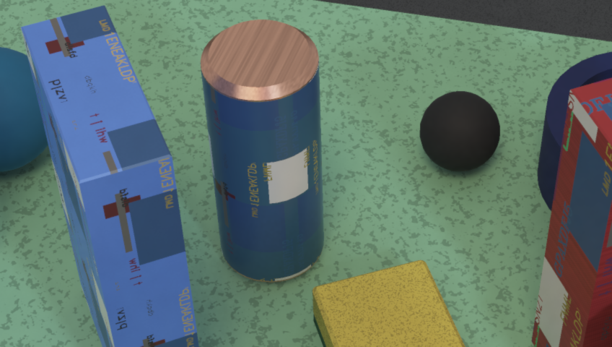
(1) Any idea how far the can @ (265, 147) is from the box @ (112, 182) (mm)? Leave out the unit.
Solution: 120
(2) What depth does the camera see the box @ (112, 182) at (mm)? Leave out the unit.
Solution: 516
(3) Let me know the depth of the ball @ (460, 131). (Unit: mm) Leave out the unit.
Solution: 715
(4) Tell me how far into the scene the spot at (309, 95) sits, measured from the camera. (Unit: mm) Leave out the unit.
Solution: 614
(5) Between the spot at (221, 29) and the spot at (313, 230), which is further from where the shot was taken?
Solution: spot at (221, 29)
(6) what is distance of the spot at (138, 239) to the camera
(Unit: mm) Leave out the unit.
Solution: 543
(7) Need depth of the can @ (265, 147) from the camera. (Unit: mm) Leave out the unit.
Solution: 622
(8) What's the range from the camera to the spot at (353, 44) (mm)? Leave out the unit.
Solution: 818
